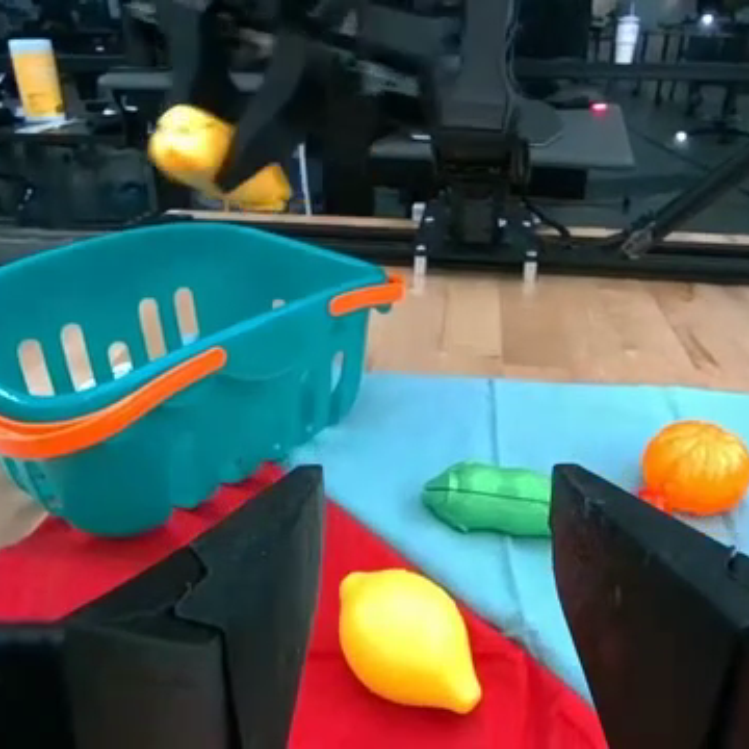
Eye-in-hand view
**If the camera image were flipped horizontally, on which side of the yellow lemon @ (194, 136) would the cucumber @ (485, 498) appear, left or right?**
Left

**The yellow lemon @ (194, 136) would linger in the frame longest under a pan in which direction, right or left?**
Left

